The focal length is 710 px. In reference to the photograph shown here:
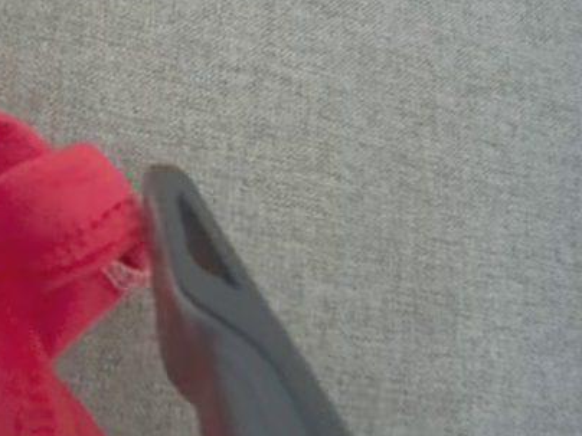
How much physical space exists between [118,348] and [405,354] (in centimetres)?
5.5

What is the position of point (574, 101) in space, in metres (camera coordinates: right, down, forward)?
(0.060, -0.026, 0.179)

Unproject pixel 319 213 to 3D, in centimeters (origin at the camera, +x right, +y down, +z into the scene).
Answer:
(0.5, -0.1, 14.1)

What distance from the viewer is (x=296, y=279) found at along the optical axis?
136 mm

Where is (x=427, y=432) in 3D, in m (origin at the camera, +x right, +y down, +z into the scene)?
(0.023, 0.038, 0.143)

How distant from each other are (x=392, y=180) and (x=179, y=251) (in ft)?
0.224

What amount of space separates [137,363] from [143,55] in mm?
56

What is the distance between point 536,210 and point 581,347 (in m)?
0.028

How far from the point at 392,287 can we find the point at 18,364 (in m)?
0.073

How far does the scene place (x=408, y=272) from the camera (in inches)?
5.82

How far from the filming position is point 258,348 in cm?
8.1

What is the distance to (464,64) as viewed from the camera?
0.167 metres

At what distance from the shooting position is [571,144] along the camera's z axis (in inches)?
6.91

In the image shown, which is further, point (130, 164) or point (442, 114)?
point (442, 114)

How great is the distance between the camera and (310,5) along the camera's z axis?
151 millimetres

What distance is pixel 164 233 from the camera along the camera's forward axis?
9.5 centimetres

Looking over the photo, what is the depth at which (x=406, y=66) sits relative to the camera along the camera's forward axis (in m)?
0.159

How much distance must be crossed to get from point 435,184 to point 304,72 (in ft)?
0.113

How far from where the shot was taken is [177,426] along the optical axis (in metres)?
0.120
